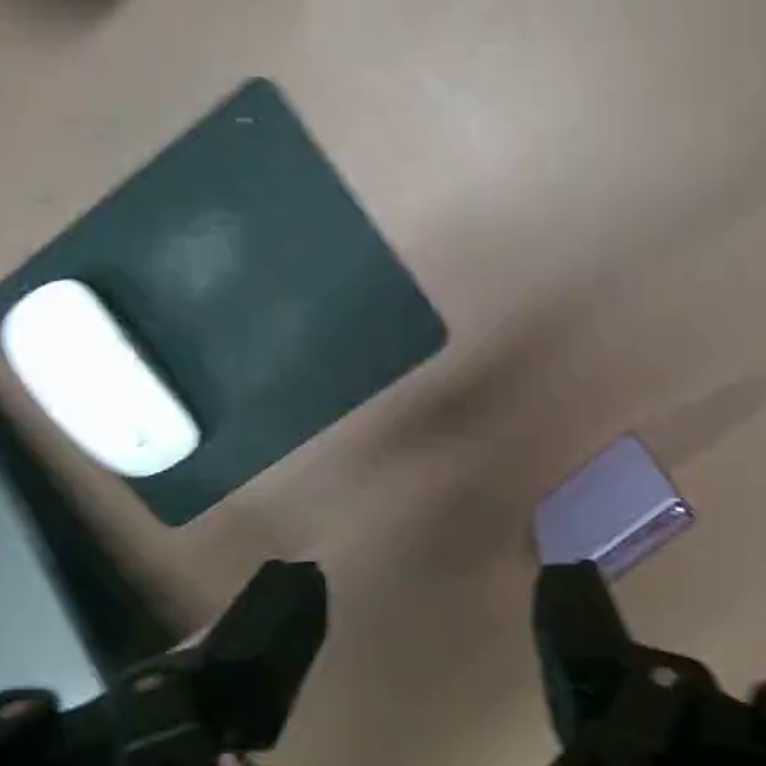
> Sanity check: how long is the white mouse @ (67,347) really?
11.2 centimetres.
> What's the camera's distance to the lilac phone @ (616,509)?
30.3 centimetres.
